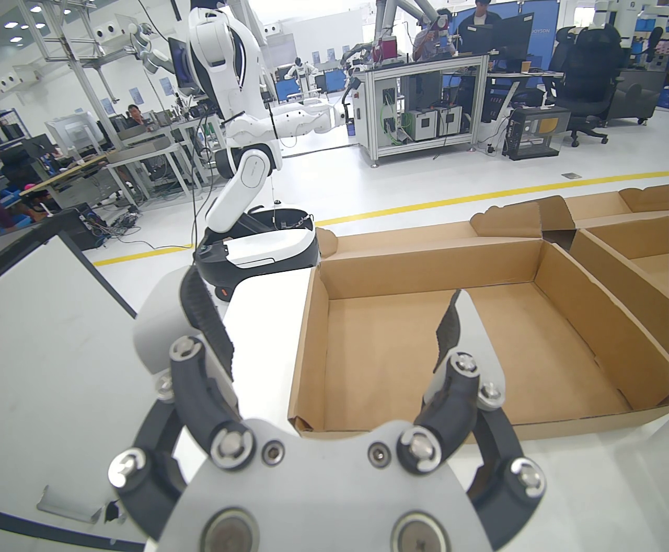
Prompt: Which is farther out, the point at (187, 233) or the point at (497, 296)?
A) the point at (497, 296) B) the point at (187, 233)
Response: B) the point at (187, 233)

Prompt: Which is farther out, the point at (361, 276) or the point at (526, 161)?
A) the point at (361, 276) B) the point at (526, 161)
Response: B) the point at (526, 161)

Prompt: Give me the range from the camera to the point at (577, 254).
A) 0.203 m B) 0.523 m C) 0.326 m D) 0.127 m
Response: C) 0.326 m

